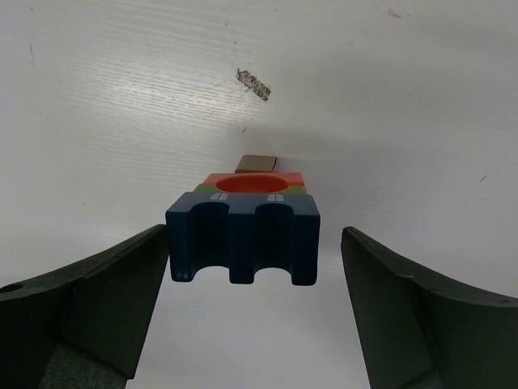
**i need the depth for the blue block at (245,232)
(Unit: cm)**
12.3 centimetres or so.

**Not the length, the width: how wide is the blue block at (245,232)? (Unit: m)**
About 0.039 metres across.

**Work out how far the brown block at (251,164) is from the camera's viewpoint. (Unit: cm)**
Looks like 24.5 centimetres.

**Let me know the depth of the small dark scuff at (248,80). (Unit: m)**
That's 0.247 metres.

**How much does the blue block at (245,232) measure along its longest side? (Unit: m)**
0.059 metres.

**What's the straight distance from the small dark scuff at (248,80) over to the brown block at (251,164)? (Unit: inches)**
~2.6 inches

